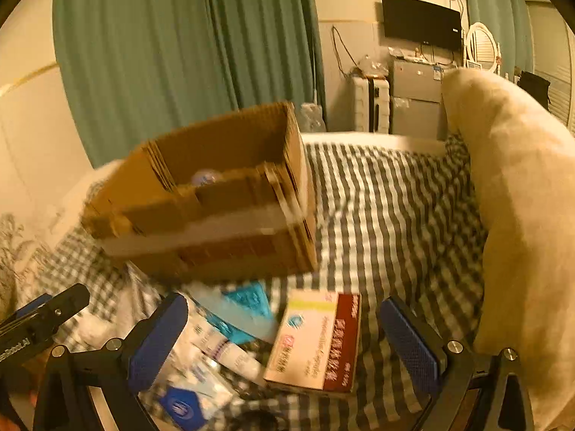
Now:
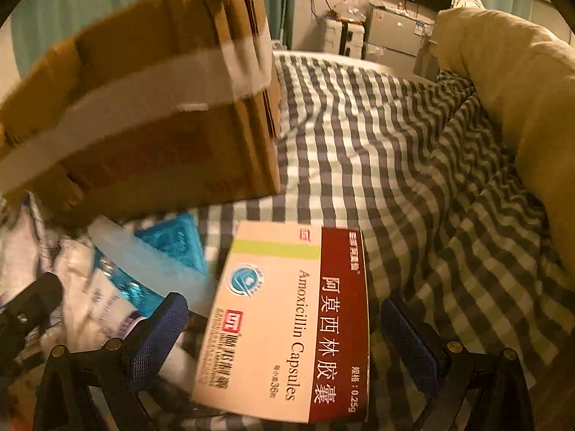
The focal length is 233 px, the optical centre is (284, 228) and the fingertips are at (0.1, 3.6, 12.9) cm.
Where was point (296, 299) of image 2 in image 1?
[321, 330]
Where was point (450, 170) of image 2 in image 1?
[432, 244]
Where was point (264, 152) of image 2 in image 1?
[306, 250]
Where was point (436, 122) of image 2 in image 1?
[433, 200]
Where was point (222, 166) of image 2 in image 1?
[281, 257]
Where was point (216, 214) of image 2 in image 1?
[277, 283]
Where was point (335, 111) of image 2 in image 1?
[357, 199]
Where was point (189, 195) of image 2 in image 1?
[259, 270]
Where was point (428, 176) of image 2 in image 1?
[414, 252]
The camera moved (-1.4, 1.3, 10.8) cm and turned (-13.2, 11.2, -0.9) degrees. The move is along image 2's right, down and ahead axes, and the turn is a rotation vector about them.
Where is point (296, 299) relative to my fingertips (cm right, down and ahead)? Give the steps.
In image 1: (321, 330)
Lens distortion: too large to triangulate
Depth ≈ 10.3 cm
Right of the camera = (x - centre x) · depth / focal length = (296 - 284) · 10.3 / 233 = 0.5 cm
Down from the camera = (y - centre y) · depth / focal length = (299 - 228) · 10.3 / 233 = 3.1 cm
From the fingertips = (right, down, depth) - fingertips = (0.5, 3.1, 10.3) - (0.1, 3.6, 12.9) = (0.4, -0.5, -2.6) cm
Between the fingers? maybe
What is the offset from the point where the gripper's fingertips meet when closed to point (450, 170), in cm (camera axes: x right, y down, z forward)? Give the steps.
In image 1: (432, 244)
Lens distortion: too large to triangulate
Depth ≈ 15.7 cm
Right of the camera ≈ 14.1 cm
Down from the camera ≈ -5.0 cm
From the fingertips = (right, down, depth) - fingertips = (14.1, -5.0, 15.7) - (0.1, 3.6, 12.9) = (14.0, -8.6, 2.8) cm
Between the fingers? no
